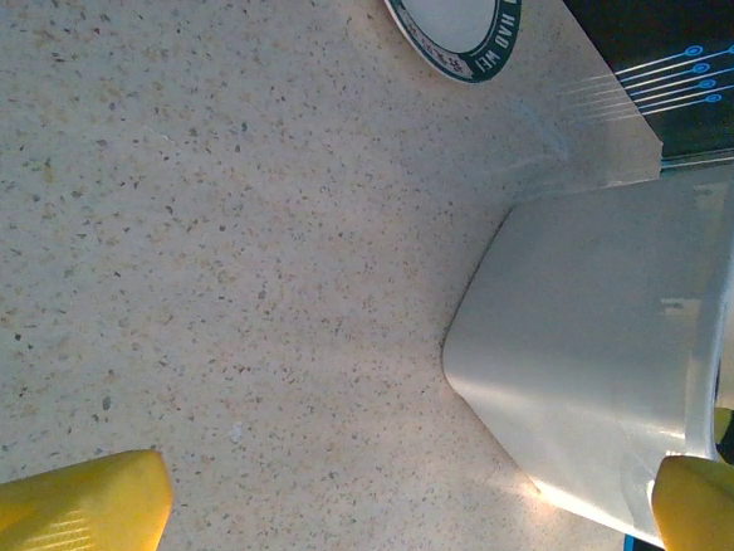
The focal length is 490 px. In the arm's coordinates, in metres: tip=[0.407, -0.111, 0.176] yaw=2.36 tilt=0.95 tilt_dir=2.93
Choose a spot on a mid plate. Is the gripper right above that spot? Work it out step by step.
Mid plate: at (458, 27)
Going straight down, the gripper lands at: (111, 377)
Error right in the image ≈ 0.229 m
Error up in the image ≈ 0.230 m
Image right, in the arm's axes = (cos(yaw), sin(yaw)) = (cos(2.36), sin(2.36)) = (-0.710, 0.704)
Image up, in the arm's axes = (-sin(yaw), cos(yaw)) = (-0.704, -0.710)
Move = error right × image right + error up × image up = 0.229 × (-0.710, 0.704) + 0.230 × (-0.704, -0.710) = (-0.325, -0.002) m
New position = tip + move = (0.407, -0.111) + (-0.325, -0.002) = (0.082, -0.113) m
Distance to move = √((-0.325)² + (-0.002)²) = 0.325 m
Lined up (within 0.02 m)? 0.325 ≥ 0.02, so no
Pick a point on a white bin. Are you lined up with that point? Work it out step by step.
White bin: at (605, 365)
Going straight down, the gripper lands at: (111, 377)
Error right in the image ≈ 0.206 m
Error up in the image ≈ -0.005 m (measured parallel to the ground, though from here the point appears above the landing spot)
Image right, in the arm's axes = (cos(yaw), sin(yaw)) = (cos(2.36), sin(2.36)) = (-0.710, 0.704)
Image up, in the arm's axes = (-sin(yaw), cos(yaw)) = (-0.704, -0.710)
Move = error right × image right + error up × image up = 0.206 × (-0.710, 0.704) + (-0.005) × (-0.704, -0.710) = (-0.143, 0.149) m
New position = tip + move = (0.407, -0.111) + (-0.143, 0.149) = (0.264, 0.038) m
Distance to move = √((-0.143)² + 0.149²) = 0.207 m
Lined up (within 0.02 m)? 0.207 ≥ 0.02, so no
